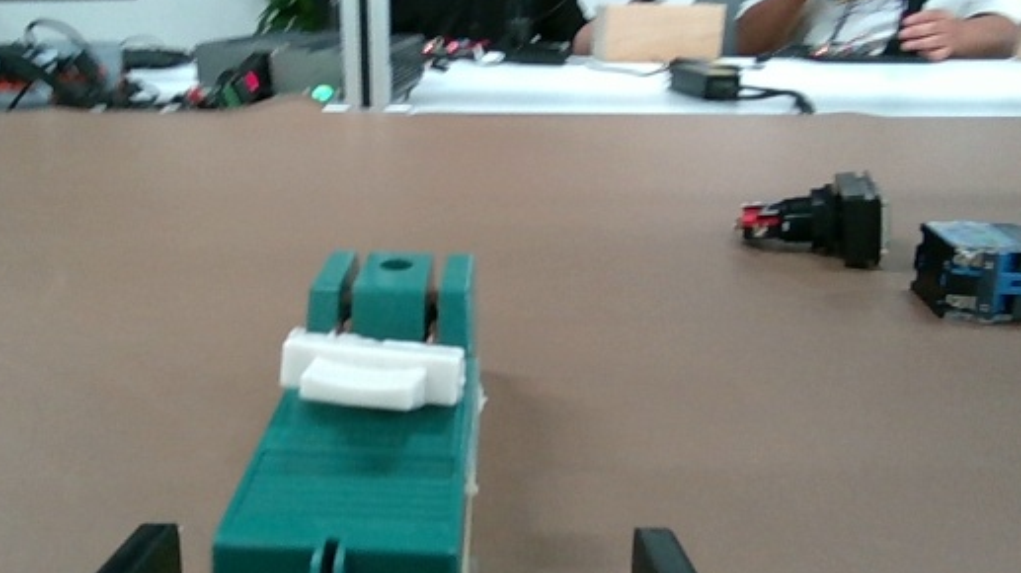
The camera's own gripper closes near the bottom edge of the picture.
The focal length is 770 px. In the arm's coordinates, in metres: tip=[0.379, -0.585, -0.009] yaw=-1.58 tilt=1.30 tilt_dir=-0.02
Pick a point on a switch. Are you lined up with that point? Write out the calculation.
Switch: pixel (356, 496)
Going straight down, the gripper lands at: (406, 568)
Error right in the image ≈ -0.008 m
Error up in the image ≈ -0.014 m (measured parallel to the ground, though from here the point appears above the landing spot)
Image right, in the arm's axes = (cos(yaw), sin(yaw)) = (cos(-1.58), sin(-1.58)) = (-0.009, -1.000)
Image up, in the arm's axes = (-sin(yaw), cos(yaw)) = (1.000, -0.009)
Move = error right × image right + error up × image up = -0.008 × (-0.009, -1.000) + (-0.014) × (1.000, -0.009) = (-0.014, 0.008) m
Target = tip + move = (0.379, -0.585) + (-0.014, 0.008) = (0.365, -0.577) m
Distance to move = √((-0.014)² + 0.008²) = 0.016 m
Lined up (within 0.02 m)? 0.016 < 0.02, so yes
